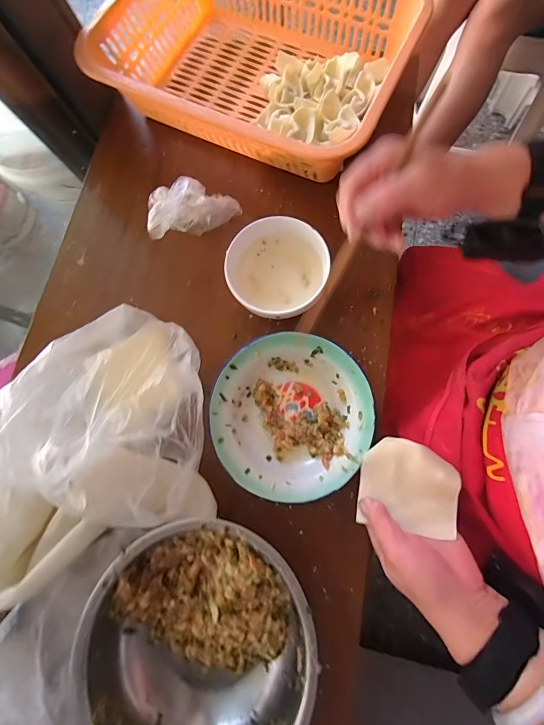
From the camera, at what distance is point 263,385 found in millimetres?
405

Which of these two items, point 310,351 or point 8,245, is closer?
point 310,351

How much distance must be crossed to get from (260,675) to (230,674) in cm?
2.9

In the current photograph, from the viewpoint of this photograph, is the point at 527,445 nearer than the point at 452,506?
Yes

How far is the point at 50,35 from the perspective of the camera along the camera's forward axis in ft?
1.341

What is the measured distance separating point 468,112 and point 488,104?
0.674 meters

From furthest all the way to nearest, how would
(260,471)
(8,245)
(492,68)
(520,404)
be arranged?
(8,245)
(492,68)
(260,471)
(520,404)

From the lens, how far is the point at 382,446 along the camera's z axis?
14.14 inches

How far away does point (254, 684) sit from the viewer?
0.378 m

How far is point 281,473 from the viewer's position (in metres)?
0.388

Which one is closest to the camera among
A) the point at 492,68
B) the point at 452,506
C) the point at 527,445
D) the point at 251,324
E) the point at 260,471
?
the point at 527,445

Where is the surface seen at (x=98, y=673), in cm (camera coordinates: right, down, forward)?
(-14.7, 26.4, 36.0)

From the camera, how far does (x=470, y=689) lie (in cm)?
28.2

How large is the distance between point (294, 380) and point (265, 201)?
0.796 ft

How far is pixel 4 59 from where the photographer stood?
0.412 m

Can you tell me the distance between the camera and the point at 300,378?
0.417m

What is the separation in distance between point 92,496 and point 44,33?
0.535 meters

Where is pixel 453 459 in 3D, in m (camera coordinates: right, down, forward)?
(0.187, 0.094, 0.358)

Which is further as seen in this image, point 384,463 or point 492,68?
point 492,68

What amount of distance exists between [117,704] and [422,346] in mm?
511

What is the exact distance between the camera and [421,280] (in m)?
0.551

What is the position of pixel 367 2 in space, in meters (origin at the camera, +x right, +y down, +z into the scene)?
(0.127, -0.478, 0.397)

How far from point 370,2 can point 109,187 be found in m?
0.436
